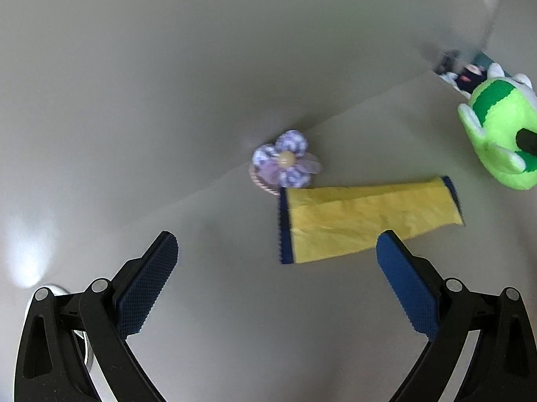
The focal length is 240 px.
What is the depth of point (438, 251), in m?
0.154
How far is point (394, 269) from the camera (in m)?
0.089
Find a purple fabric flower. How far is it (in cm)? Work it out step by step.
Location: (284, 163)
Opposite edges: (261, 178), (307, 153)
Size in pixels = sqrt((307 - 261)^2 + (178 - 153)^2) = 52 px
Actual size: about 3.7 cm
Depth = focal length * actual size / size in pixels = 240 * 3.7 / 52 = 17.1 cm
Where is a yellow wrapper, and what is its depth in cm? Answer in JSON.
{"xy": [325, 221], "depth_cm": 15.0}
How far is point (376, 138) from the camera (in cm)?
22.0
